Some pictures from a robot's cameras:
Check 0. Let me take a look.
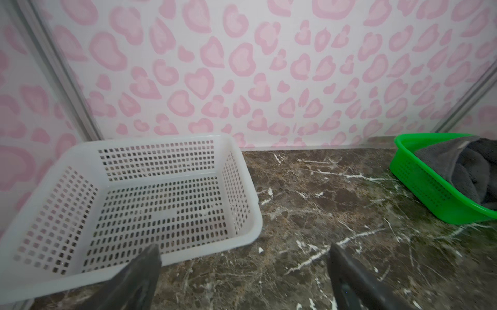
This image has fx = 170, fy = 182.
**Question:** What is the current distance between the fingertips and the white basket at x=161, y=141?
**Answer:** ~36.9 cm.

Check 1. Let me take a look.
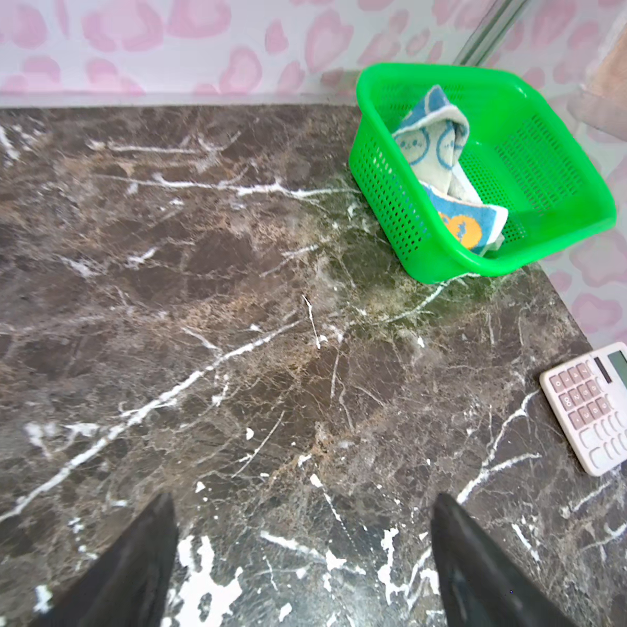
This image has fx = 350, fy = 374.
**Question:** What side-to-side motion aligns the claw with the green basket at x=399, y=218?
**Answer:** 11.6 cm to the right.

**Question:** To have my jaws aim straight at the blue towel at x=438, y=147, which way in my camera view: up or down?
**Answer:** Up.

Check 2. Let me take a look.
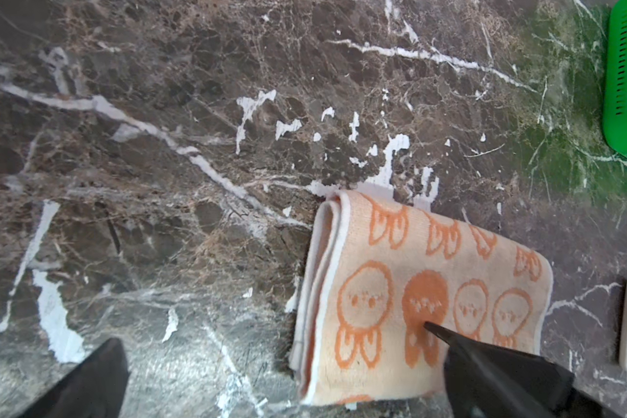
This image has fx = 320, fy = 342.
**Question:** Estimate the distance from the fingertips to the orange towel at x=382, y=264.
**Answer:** ~15.0 cm.

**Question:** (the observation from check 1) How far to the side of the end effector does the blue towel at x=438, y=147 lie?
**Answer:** 16.7 cm to the right.

